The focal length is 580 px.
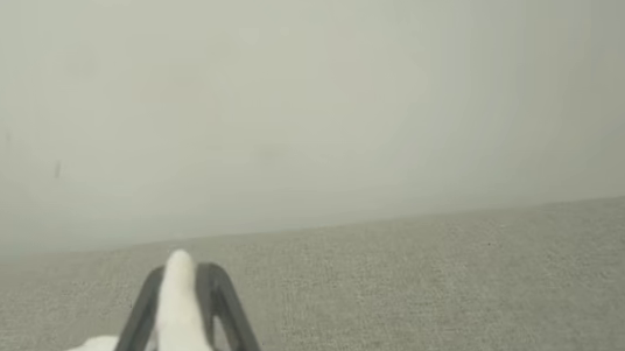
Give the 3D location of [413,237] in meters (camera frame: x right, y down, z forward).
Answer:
(0.058, 0.036, 0.346)

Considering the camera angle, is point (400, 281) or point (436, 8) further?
point (436, 8)

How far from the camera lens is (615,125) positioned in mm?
495

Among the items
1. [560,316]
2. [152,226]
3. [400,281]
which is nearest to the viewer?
[560,316]

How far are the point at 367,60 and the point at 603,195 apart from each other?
229mm

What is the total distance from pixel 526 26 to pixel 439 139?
0.318 ft

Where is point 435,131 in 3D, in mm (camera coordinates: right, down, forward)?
(95, -33, 484)

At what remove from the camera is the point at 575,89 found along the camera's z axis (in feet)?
1.58

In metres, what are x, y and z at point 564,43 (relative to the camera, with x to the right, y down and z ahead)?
(0.180, -0.093, 0.469)

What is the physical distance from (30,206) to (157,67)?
171 millimetres

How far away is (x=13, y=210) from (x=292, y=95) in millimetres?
263

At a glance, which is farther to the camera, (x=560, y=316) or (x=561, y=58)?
(x=561, y=58)

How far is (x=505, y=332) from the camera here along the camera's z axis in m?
0.26

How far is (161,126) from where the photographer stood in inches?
18.16

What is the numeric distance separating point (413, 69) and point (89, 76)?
0.25m

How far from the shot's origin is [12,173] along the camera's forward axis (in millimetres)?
462

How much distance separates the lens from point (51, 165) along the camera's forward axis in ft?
1.52

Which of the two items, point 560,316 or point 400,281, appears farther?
point 400,281

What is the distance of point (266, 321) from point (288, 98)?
0.23 metres

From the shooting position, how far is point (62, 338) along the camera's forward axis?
0.874ft

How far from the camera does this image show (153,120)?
0.46 meters

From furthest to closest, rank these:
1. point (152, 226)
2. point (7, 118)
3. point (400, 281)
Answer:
1. point (152, 226)
2. point (7, 118)
3. point (400, 281)

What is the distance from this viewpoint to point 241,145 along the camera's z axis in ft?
1.55
